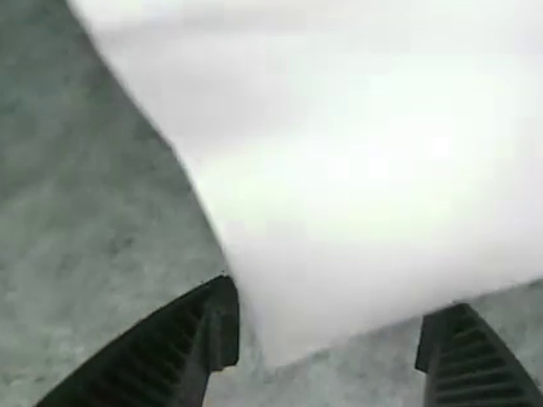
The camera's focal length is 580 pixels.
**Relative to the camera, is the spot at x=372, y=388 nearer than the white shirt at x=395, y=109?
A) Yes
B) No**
B)

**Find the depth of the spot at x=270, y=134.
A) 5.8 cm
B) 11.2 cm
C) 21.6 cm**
B)

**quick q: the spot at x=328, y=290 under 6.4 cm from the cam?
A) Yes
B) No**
B)

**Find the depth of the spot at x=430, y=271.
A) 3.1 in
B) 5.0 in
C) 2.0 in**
B)

